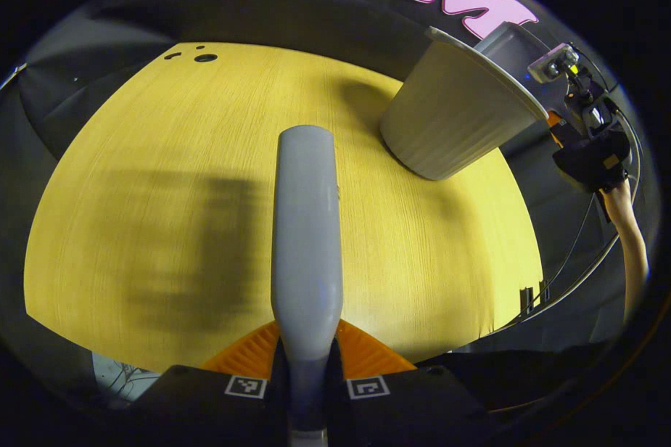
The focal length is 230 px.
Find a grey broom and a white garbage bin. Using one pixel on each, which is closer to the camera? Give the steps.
Grey broom: at (305, 225), depth ≈ 10.9 cm
White garbage bin: at (455, 119), depth ≈ 22.9 cm
Depths: 10.9 < 22.9
Closer to the camera: grey broom
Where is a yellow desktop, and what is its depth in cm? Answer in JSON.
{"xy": [149, 131], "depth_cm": 25.0}
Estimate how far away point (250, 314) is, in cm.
20.1
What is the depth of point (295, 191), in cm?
11.6
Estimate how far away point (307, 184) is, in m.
0.117
